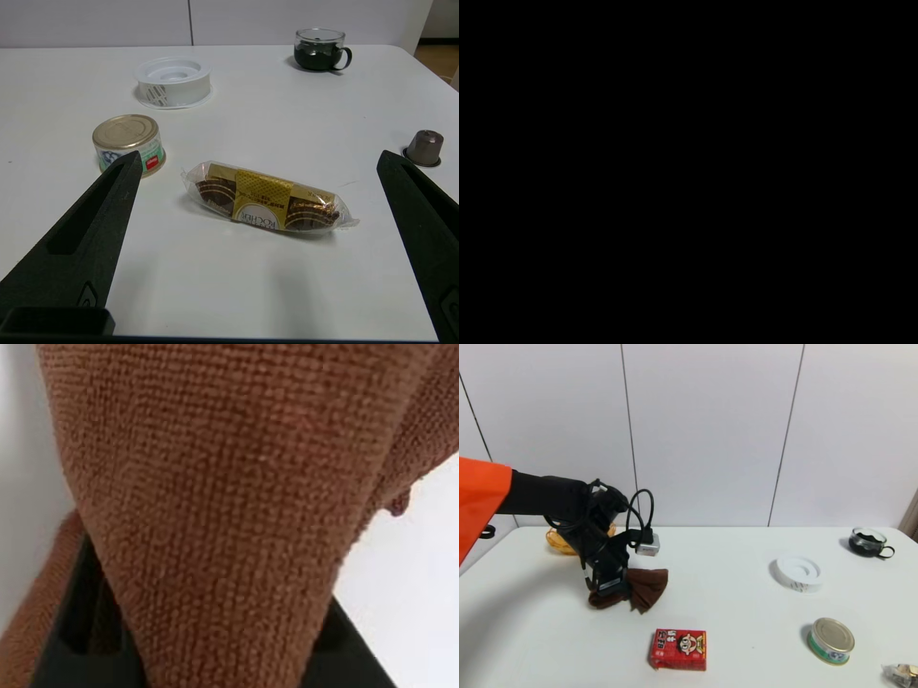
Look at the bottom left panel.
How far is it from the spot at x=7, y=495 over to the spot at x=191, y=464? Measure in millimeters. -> 92 mm.
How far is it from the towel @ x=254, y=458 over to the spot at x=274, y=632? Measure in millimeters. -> 22 mm.
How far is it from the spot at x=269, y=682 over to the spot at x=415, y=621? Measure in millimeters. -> 105 mm.
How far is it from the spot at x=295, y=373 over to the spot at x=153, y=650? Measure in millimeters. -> 40 mm.
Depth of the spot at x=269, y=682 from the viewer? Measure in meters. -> 0.07 m.
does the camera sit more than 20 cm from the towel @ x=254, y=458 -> No.
